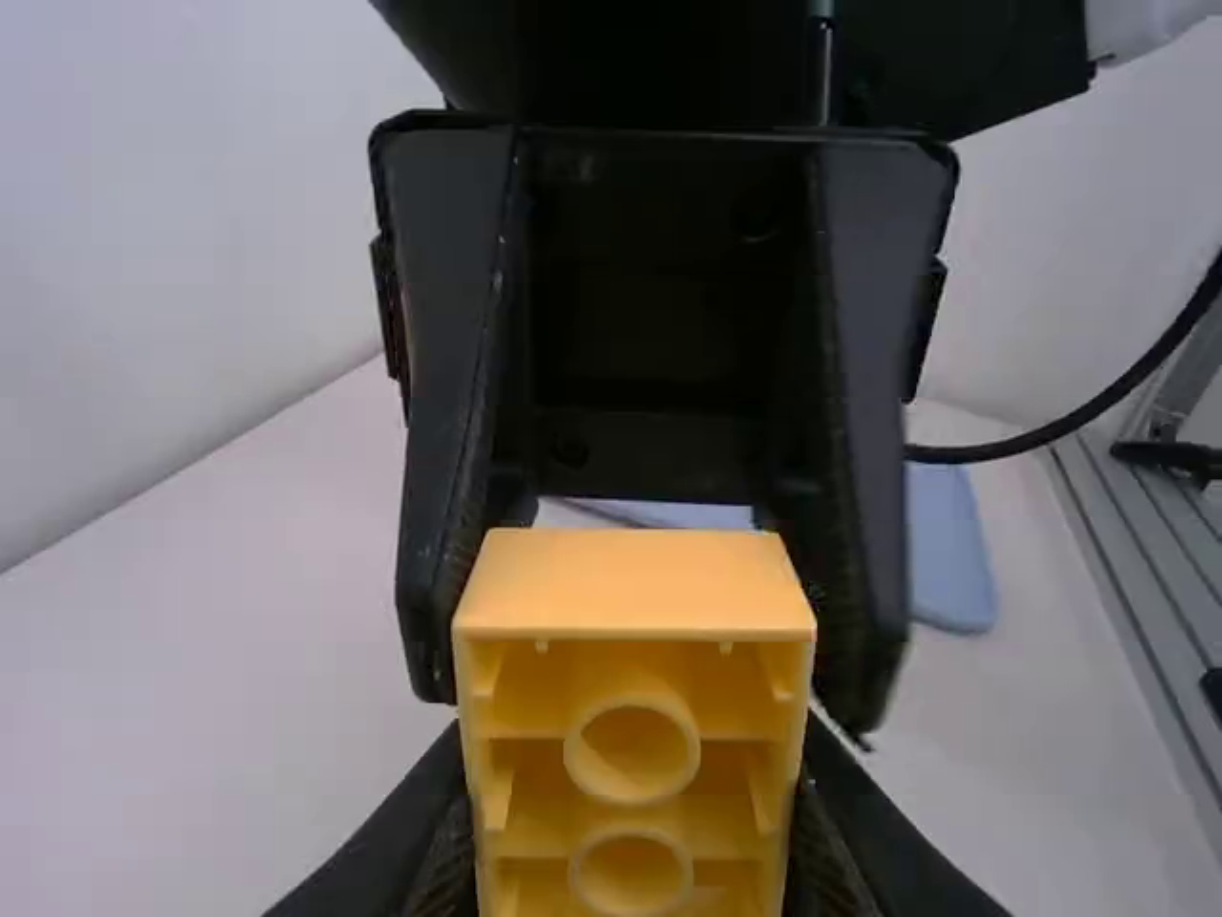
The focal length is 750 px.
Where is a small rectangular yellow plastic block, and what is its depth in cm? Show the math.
Pixel: (634, 663)
Opposite edges: (461, 723), (802, 723)
Size in the image = 802 - 461 = 341 px
True size: about 3.3 cm
Depth = focal length * true size / size in the image = 750 * 3.3 / 341 = 7.3 cm
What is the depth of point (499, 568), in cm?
7.6
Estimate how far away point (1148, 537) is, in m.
0.66
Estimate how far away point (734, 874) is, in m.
0.08
